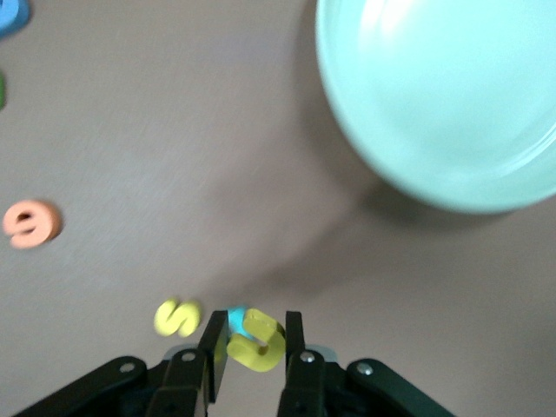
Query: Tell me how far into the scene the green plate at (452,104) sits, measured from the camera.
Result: I'd estimate 0.205 m.
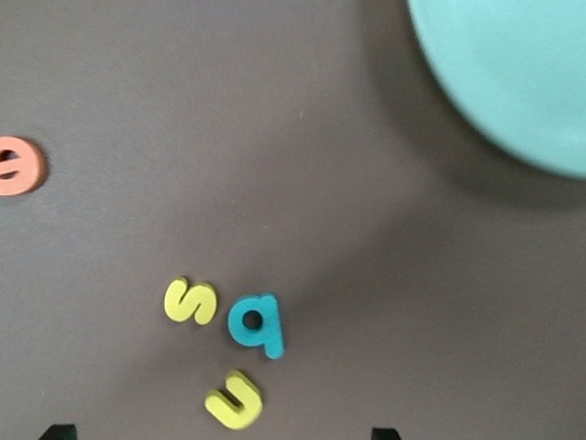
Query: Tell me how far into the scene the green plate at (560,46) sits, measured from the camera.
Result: I'd estimate 0.250 m.
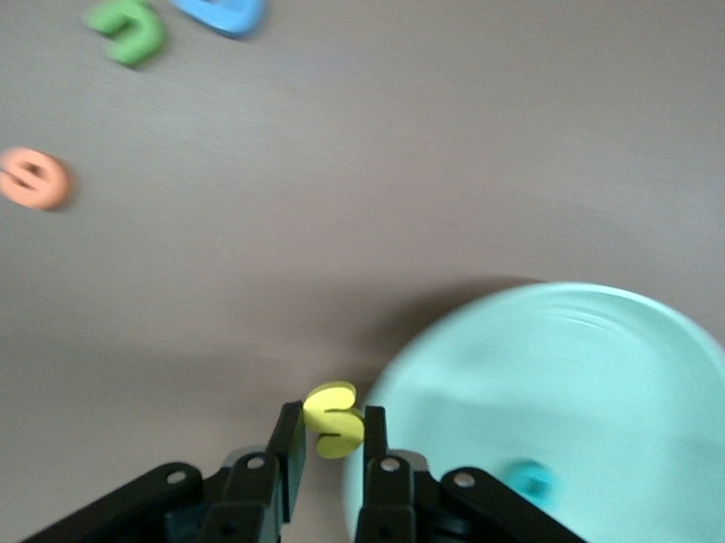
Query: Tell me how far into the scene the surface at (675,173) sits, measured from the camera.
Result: I'd estimate 0.219 m.
